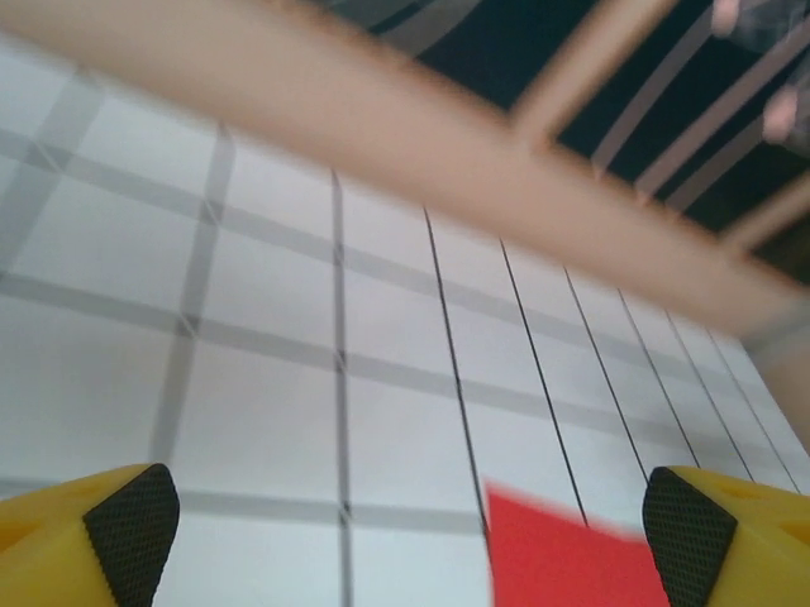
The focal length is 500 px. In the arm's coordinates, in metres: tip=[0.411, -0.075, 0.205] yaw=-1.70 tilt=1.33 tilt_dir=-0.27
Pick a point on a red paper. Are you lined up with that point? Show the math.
Red paper: pixel (552, 562)
Going straight down, the gripper lands: below the image
Gap right in the image ≈ 0.218 m
Gap up in the image ≈ 0.086 m
Image right, in the arm's axes = (cos(yaw), sin(yaw)) = (cos(-1.70), sin(-1.70)) = (-0.129, -0.992)
Image up, in the arm's axes = (-sin(yaw), cos(yaw)) = (0.992, -0.129)
Move = gap right × image right + gap up × image up = 0.218 × (-0.129, -0.992) + 0.086 × (0.992, -0.129) = (0.057, -0.227) m
Target = tip + move = (0.411, -0.075) + (0.057, -0.227) = (0.468, -0.302) m
Length of the move = √(0.057² + (-0.227)²) = 0.234 m
Lined up (within 0.02 m)? 0.234 ≥ 0.02, so no
